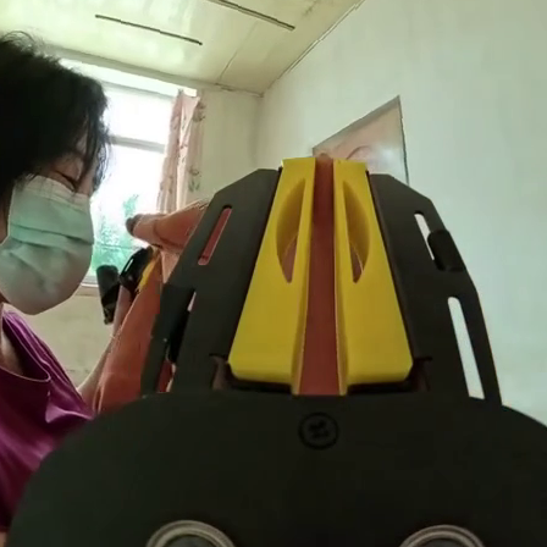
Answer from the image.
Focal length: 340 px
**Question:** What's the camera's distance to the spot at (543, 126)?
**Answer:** 100.1 centimetres

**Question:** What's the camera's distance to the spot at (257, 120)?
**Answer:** 361.7 centimetres

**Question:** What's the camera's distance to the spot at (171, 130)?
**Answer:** 326.0 centimetres

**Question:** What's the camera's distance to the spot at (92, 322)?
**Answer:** 305.8 centimetres

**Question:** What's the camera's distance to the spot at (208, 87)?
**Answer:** 337.0 centimetres

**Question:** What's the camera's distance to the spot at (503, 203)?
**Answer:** 124.4 centimetres

